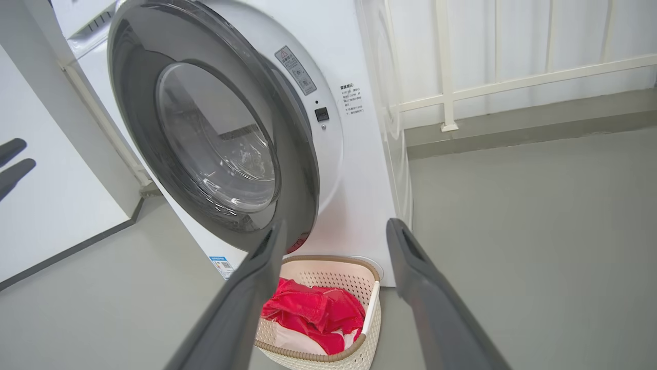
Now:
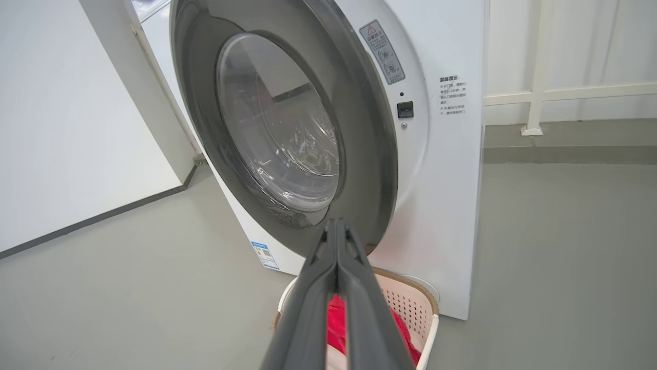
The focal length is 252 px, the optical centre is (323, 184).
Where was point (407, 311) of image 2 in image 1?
[358, 289]
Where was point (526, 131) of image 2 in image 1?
[444, 127]
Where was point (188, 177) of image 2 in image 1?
[135, 210]
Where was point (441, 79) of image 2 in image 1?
[341, 87]
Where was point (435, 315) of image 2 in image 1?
[376, 282]
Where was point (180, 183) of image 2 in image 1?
[128, 217]
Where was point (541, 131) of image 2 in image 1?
[456, 126]
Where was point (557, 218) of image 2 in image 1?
[474, 194]
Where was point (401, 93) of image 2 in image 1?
[316, 101]
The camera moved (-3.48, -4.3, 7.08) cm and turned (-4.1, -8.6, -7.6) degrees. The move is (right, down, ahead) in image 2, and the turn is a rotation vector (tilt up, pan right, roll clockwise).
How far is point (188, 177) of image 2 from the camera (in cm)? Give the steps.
Match in image 1: (135, 210)
Lens distortion: small
Corrected for the turn = (135, 210) rotated by (4.1, 8.6, 7.6) degrees = (188, 170)
Shift in y = 170 − 177 = -7 px, too small to triangulate
Depth ≈ 181.8 cm
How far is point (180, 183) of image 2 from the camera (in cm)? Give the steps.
Match in image 1: (128, 217)
Lens distortion: small
Corrected for the turn = (128, 217) rotated by (4.1, 8.6, 7.6) degrees = (182, 175)
Shift in y = 175 − 183 = -8 px, too small to triangulate
Depth ≈ 173.7 cm
